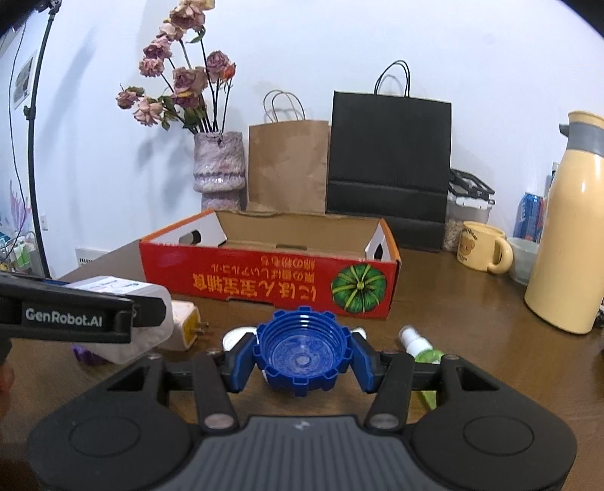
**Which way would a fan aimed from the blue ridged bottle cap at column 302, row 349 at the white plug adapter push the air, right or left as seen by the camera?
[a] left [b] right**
a

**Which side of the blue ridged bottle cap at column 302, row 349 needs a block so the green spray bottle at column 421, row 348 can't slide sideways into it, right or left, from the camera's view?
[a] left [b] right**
b

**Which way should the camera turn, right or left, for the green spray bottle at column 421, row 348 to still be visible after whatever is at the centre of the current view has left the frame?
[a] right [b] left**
a

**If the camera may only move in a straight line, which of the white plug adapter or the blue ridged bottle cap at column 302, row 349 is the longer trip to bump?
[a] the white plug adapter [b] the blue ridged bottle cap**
a

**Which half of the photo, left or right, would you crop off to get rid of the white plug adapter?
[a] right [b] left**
b

